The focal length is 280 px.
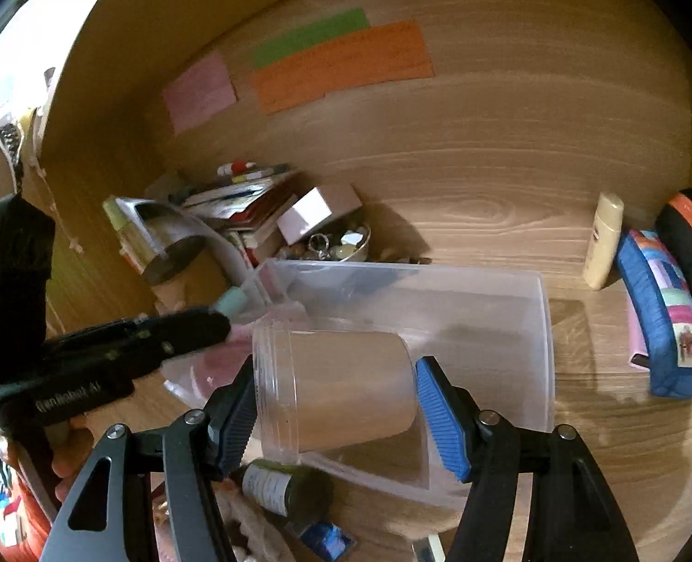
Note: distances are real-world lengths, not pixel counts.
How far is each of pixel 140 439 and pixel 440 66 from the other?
327 millimetres

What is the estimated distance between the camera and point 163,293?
0.27 meters

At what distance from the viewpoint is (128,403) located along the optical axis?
0.904ft

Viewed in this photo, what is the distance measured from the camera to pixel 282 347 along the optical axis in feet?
0.34

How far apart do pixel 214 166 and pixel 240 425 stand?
1.363 feet

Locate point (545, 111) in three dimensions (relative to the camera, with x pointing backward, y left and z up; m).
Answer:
(-0.183, -0.191, 0.164)

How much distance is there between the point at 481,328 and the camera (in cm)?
22.9

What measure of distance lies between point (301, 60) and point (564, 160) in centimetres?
29.5

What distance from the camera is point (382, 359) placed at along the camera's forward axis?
112 millimetres

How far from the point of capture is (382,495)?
0.15m

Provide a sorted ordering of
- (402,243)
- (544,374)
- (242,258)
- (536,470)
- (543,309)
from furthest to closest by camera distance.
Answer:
(402,243), (242,258), (543,309), (544,374), (536,470)

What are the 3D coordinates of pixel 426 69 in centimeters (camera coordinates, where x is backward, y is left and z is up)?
(-20.8, -7.8, 20.3)

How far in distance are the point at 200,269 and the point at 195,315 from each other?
18.4 centimetres

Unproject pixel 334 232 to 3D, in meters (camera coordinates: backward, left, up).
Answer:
(-0.317, 0.012, 0.055)

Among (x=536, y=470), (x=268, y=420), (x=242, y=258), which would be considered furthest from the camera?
(x=242, y=258)

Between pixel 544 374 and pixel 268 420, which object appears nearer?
pixel 268 420

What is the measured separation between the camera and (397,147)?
0.28 m

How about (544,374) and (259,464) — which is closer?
(544,374)

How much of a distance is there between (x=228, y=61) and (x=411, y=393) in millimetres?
400

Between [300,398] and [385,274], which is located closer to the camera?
[300,398]

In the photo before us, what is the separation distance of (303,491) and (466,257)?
30.3cm

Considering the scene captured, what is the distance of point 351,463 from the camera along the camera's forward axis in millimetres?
177

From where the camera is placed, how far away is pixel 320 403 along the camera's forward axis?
9.5 cm
